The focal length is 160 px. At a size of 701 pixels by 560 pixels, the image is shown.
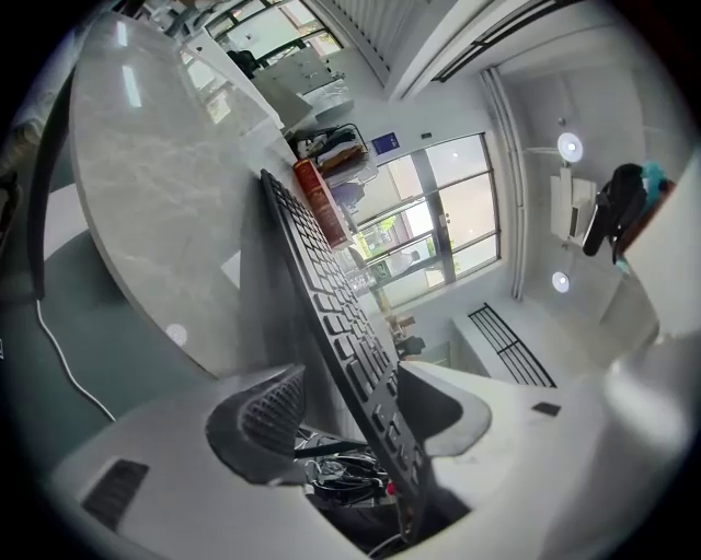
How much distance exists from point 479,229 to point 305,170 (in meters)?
4.97

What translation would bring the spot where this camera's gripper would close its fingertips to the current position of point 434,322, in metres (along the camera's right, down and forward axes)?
(2.307, 1.084, 4.218)

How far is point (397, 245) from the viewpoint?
3810mm

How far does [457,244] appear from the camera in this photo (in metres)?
3.86

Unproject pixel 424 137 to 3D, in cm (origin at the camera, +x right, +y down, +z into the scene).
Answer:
(145.1, -292.8, 253.8)

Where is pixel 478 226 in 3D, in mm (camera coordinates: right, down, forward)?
(3352, -1475, 3670)

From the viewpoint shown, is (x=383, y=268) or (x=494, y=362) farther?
(x=494, y=362)

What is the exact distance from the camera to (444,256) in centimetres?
394.4

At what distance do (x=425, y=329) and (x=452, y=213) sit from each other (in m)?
3.20

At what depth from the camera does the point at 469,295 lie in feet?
13.23

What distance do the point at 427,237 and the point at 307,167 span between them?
3.96 metres

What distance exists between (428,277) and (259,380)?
459.3 centimetres

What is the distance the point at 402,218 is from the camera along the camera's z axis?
11.592ft

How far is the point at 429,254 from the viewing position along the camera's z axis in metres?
3.93

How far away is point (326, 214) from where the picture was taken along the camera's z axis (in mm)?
408

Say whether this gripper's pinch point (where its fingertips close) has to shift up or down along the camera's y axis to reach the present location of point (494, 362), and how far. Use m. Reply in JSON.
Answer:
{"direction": "down", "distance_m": 1.842}

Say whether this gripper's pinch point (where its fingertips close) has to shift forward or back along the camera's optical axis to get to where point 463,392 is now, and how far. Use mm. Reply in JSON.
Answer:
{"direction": "back", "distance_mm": 62}

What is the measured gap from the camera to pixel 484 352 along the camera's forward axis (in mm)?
3208

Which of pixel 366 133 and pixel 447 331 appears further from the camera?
pixel 447 331

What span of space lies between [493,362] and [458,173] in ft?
14.88

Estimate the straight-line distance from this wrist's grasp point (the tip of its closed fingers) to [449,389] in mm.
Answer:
66

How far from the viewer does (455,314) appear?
4235 mm

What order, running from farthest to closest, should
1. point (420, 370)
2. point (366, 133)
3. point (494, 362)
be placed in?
point (494, 362) > point (366, 133) > point (420, 370)

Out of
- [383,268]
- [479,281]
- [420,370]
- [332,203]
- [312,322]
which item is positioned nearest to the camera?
[420,370]

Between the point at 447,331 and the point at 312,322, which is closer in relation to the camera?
the point at 312,322

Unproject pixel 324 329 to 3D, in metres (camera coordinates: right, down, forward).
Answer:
(-0.019, 0.032, 0.108)

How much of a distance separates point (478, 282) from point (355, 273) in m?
4.79
